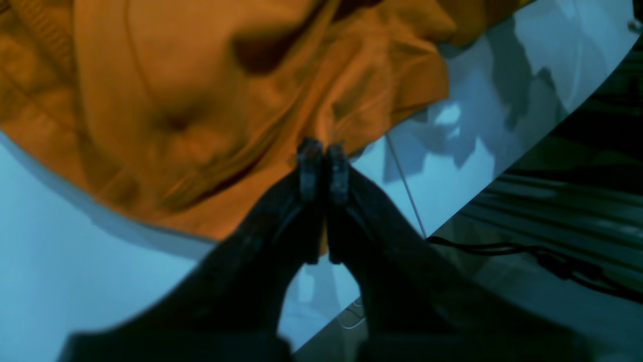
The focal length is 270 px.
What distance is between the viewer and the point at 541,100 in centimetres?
23.1

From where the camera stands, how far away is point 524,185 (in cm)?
37.7

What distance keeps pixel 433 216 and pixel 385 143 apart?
0.232ft

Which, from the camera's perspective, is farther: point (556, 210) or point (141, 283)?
point (556, 210)

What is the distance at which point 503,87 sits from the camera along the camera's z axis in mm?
209

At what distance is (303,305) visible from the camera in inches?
6.64

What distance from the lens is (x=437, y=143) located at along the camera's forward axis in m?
0.19

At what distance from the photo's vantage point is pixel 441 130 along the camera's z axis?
0.626 feet

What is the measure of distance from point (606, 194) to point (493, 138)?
21.1 centimetres

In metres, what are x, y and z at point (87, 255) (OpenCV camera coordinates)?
(-0.111, 0.033, 0.125)

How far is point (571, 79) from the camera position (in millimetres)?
244

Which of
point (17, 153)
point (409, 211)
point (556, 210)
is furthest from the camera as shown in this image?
point (556, 210)

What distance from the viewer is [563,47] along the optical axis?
0.758ft

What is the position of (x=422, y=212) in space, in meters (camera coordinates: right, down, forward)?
(0.069, 0.021, 0.197)

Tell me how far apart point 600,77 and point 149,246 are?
15.95 inches

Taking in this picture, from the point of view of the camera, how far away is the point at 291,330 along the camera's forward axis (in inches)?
6.59

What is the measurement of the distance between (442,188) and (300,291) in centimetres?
12.4

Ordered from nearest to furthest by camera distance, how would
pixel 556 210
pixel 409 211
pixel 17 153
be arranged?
pixel 17 153
pixel 409 211
pixel 556 210

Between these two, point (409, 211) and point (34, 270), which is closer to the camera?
point (34, 270)

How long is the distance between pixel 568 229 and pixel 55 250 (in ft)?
1.48

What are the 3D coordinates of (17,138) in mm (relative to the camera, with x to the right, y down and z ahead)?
(-123, -18, 106)

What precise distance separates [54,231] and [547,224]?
0.45 metres

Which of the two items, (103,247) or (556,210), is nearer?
(103,247)
